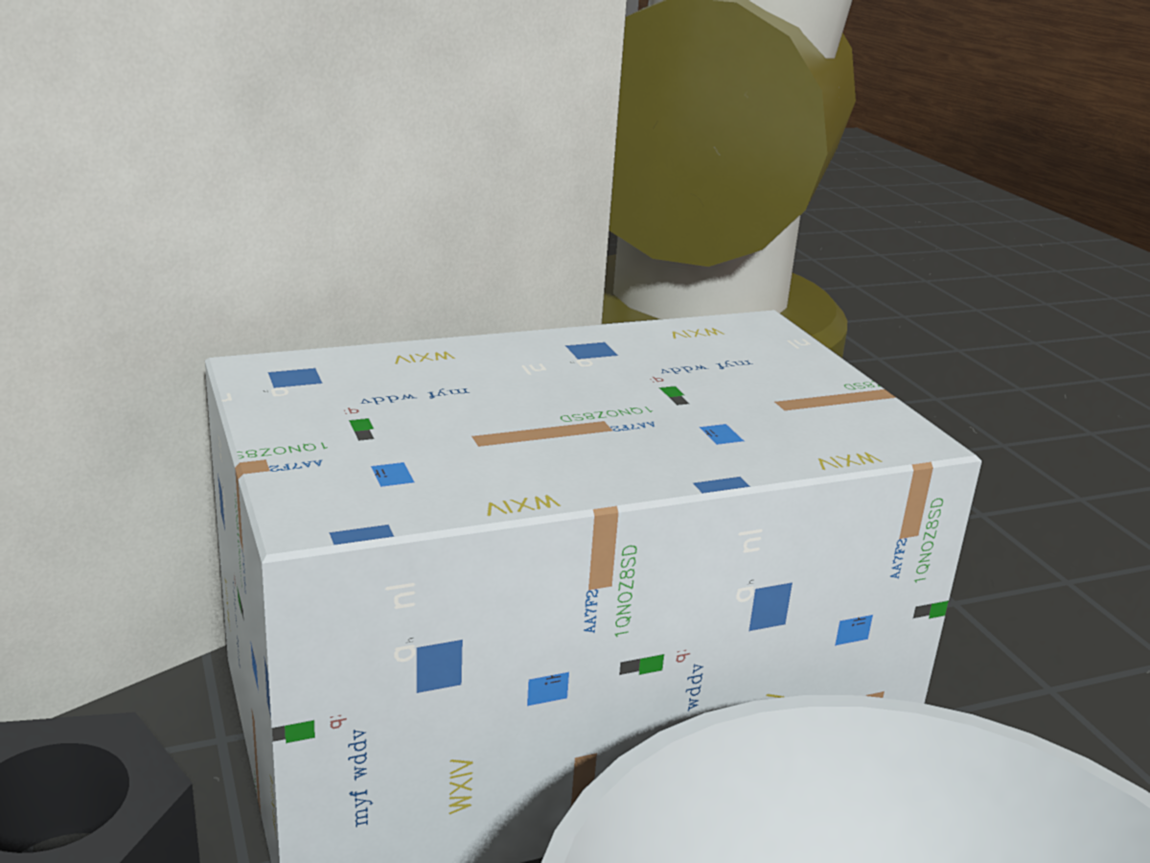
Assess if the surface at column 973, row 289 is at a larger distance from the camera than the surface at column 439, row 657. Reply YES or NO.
YES
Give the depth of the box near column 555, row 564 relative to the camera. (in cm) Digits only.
19.0
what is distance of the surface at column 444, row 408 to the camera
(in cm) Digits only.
21.7
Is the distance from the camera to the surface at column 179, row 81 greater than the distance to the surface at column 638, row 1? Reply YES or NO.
NO
